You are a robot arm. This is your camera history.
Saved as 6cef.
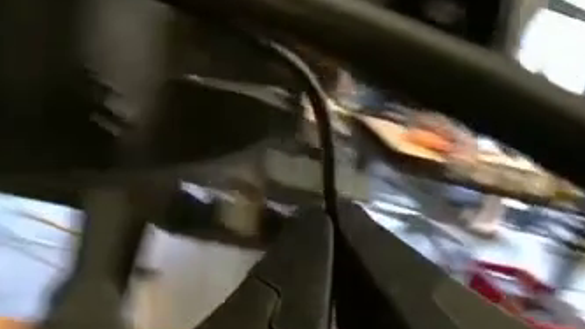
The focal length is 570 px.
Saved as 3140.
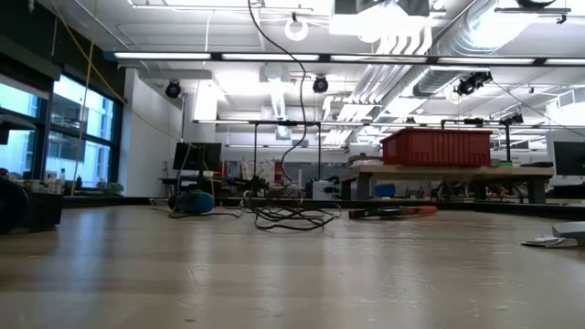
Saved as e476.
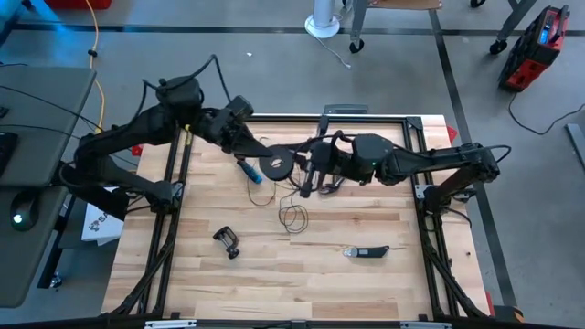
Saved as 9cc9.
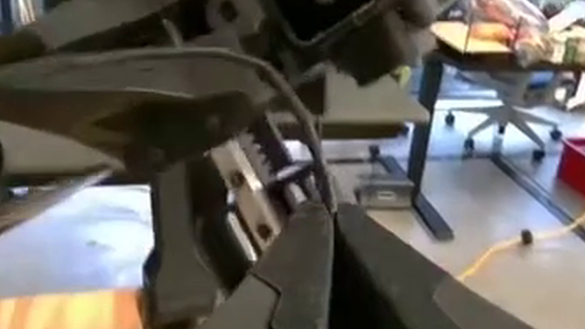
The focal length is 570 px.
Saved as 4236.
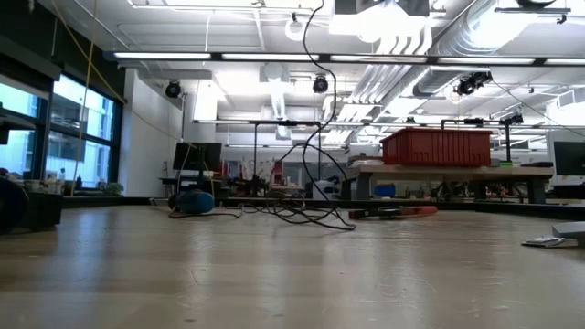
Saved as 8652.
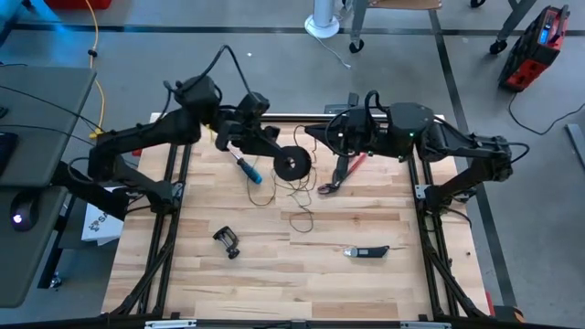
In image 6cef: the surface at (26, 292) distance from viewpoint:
1.97 m
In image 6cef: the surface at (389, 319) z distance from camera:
0.07 m
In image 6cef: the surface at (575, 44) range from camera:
3.94 m
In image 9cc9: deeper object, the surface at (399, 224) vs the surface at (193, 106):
The surface at (399, 224)
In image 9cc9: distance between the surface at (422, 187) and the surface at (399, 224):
0.37 m
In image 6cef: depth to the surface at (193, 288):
2.37 m
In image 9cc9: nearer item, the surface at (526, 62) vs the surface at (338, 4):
The surface at (338, 4)
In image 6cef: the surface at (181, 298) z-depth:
2.26 m
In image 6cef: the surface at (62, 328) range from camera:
0.53 m
